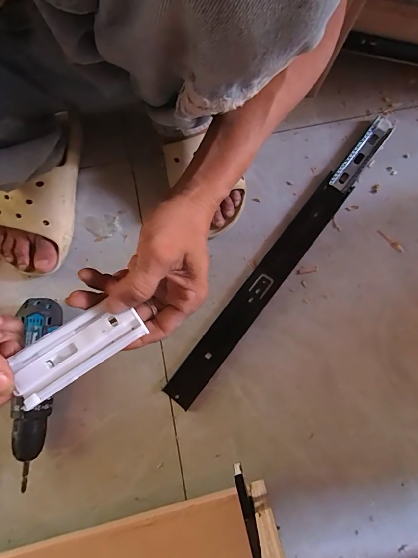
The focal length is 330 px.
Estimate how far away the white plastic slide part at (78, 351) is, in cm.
25.0
